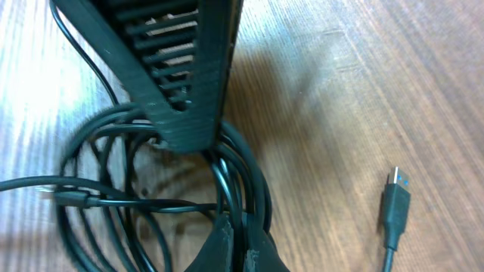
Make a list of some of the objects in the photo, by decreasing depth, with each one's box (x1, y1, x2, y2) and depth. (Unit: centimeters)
- black USB connector: [383, 167, 411, 272]; 14.5 cm
- black USB connector: [53, 189, 92, 209]; 12.7 cm

